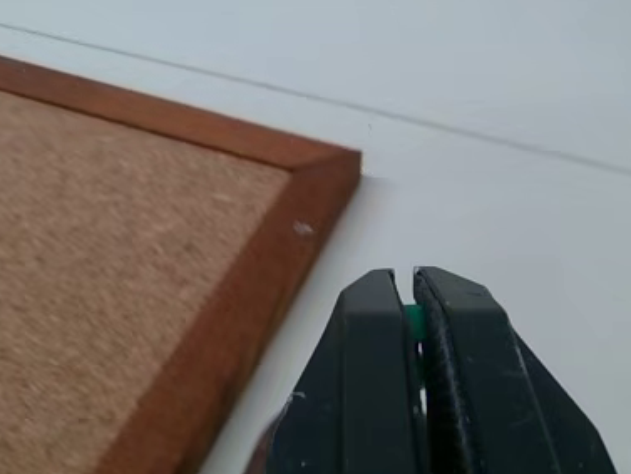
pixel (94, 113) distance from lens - 248 millimetres
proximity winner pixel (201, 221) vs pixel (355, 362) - pixel (355, 362)
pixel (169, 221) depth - 212 millimetres
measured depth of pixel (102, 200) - 219 millimetres
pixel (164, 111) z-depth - 249 millimetres
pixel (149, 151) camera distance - 235 millimetres
